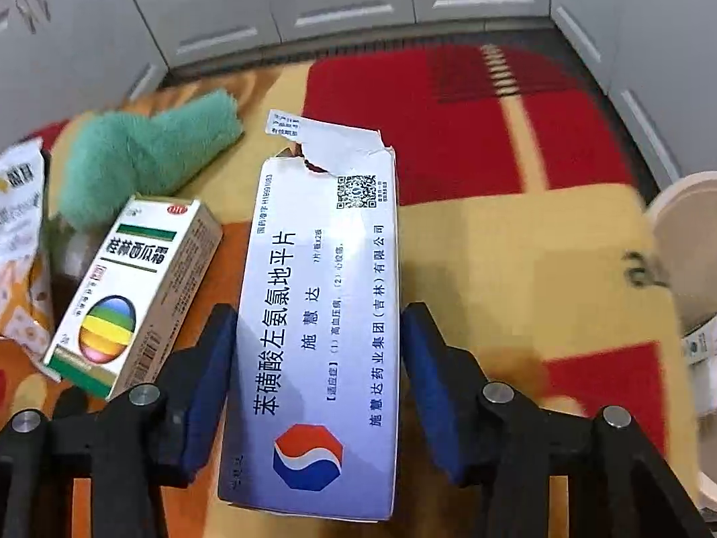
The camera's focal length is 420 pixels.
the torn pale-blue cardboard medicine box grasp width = 44 millimeters
